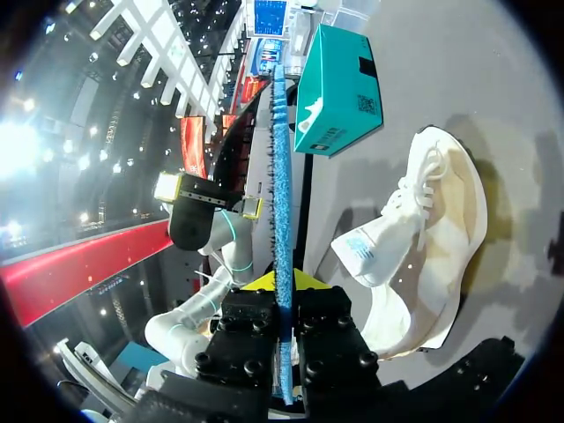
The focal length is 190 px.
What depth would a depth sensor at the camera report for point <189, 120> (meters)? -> It's 5.52 metres away.
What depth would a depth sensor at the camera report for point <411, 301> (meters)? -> It's 0.13 metres away.
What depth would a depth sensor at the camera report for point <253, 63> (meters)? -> It's 5.50 metres away.
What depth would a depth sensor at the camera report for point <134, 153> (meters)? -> It's 3.76 metres away.
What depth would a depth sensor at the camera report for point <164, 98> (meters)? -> It's 4.39 metres away.
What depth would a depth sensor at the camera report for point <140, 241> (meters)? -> It's 4.04 metres away.
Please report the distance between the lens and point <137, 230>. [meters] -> The depth is 3.90 metres.
